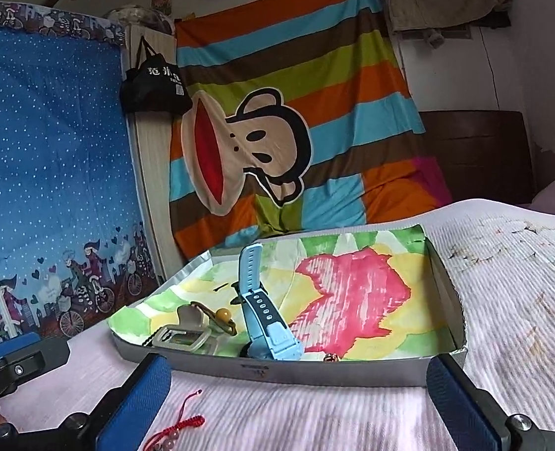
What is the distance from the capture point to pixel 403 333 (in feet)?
0.835

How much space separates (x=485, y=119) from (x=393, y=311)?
157.3cm

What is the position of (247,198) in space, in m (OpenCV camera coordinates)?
(-0.136, -0.124, 1.380)

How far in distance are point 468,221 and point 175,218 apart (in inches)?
54.14

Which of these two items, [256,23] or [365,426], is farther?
[256,23]

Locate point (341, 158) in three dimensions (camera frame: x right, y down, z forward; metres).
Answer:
(0.298, -0.323, 1.411)

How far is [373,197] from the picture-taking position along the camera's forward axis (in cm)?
125.2

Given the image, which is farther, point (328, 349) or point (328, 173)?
point (328, 173)

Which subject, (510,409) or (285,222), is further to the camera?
(285,222)

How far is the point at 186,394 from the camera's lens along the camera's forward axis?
0.224 metres

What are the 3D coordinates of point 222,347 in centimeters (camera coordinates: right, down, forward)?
(-5.7, 12.1, 28.6)

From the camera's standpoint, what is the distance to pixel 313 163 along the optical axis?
147.6 cm

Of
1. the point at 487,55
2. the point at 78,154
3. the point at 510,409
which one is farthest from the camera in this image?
the point at 487,55

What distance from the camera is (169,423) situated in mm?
190

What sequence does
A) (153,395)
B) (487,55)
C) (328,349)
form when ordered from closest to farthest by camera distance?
(153,395) < (328,349) < (487,55)

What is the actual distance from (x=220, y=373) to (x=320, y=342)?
9.8 centimetres

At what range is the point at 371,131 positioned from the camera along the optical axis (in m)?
1.386

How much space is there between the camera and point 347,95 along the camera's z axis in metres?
1.459

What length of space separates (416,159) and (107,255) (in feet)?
4.600

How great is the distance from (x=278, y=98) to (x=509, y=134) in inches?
50.70

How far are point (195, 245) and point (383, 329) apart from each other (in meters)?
1.307

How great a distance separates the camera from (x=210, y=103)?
1542 millimetres

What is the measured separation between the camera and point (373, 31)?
4.601 ft
